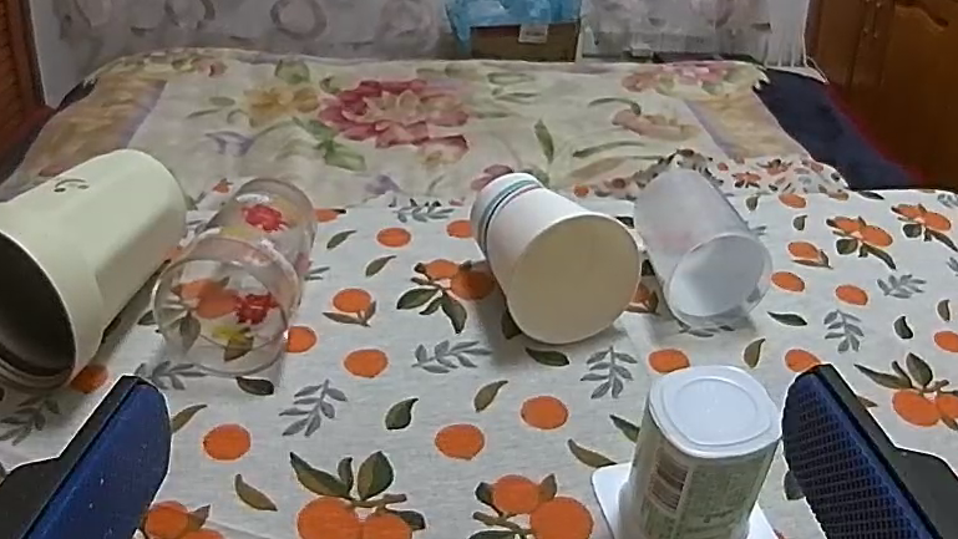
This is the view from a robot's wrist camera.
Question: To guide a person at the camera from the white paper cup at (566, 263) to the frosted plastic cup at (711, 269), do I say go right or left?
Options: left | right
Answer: right

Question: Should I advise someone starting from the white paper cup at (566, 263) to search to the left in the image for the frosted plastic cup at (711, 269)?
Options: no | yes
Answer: no

